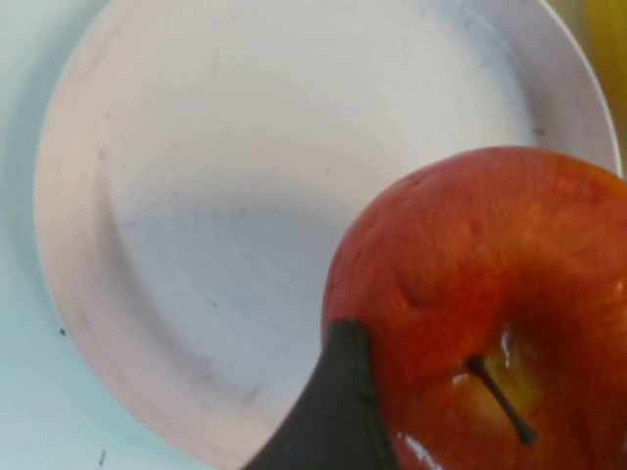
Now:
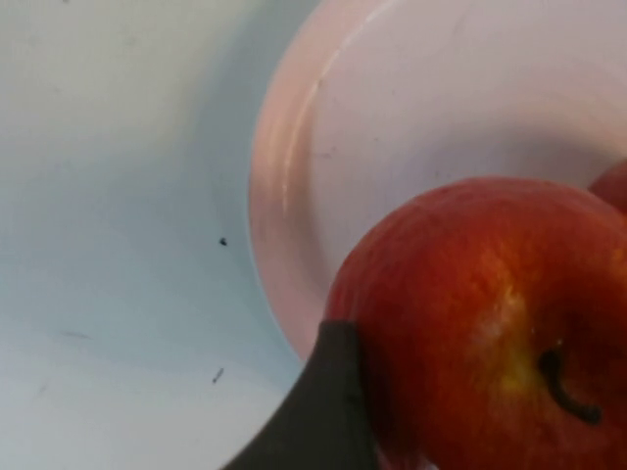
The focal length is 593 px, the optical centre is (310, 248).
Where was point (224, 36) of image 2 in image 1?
out of view
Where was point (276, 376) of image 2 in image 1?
[152, 446]
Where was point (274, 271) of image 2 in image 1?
[115, 349]
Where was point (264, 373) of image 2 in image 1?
[140, 446]
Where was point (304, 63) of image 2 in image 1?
[72, 141]
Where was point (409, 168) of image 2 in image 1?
[217, 213]
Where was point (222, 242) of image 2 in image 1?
[61, 331]
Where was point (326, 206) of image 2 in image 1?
[147, 271]
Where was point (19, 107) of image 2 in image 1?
out of view
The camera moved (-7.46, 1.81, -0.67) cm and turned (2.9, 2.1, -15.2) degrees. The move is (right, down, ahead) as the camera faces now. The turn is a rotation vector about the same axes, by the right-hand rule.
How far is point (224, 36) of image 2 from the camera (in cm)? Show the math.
Match in image 1: out of view, so can't triangulate
Depth by eye ≈ 22.2 cm
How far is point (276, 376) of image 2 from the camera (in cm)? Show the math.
Match in image 1: (152, 446)
Lens distortion: small
Without the rotation = (152, 446) rotated by (-2.9, -2.1, 15.2) degrees = (74, 429)
Shift in x = 74 − 276 = -202 px
Pixels from centre = 74 − 310 = -236 px
Depth = (focal length × move right − pixels from centre × move ahead) ÷ shift = (593 × (-7.46) − (-236) × (-0.67)) ÷ (-202) = (-4423.78 − 158.12) ÷ (-202) = -4581.9 ÷ (-202) = 22.7 cm
